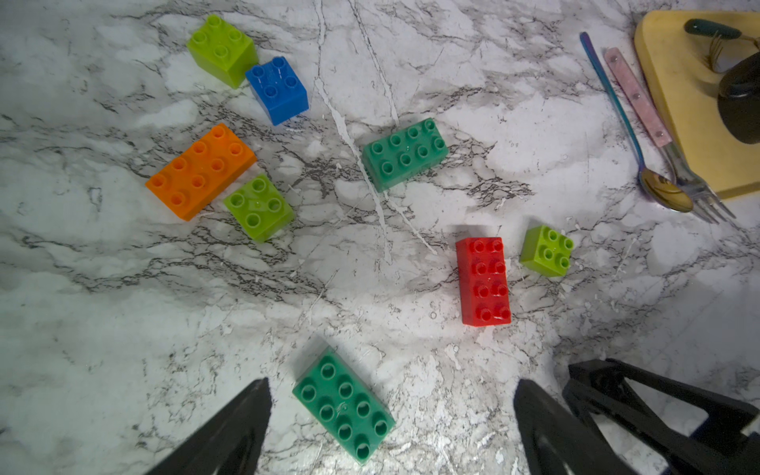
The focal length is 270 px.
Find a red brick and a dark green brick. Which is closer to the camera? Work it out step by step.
Red brick: pixel (482, 282), depth ≈ 20.0 cm
Dark green brick: pixel (343, 404), depth ≈ 16.7 cm
Depths: 16.7 < 20.0
Closer to the camera: dark green brick
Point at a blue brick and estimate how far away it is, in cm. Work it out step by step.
Location: (277, 91)
Endpoints: (257, 101), (299, 78)
Size in the image = √((299 − 257)² + (101 − 78)²) = 48 px
Physical size ≈ 3.3 cm
Depth = focal length × physical size ÷ size in the image = 270 × 3.3 ÷ 48 = 18.6 cm
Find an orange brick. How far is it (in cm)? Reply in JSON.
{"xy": [201, 170], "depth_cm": 18.0}
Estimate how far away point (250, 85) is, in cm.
19.2
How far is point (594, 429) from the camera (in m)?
0.18
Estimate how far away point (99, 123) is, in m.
0.18
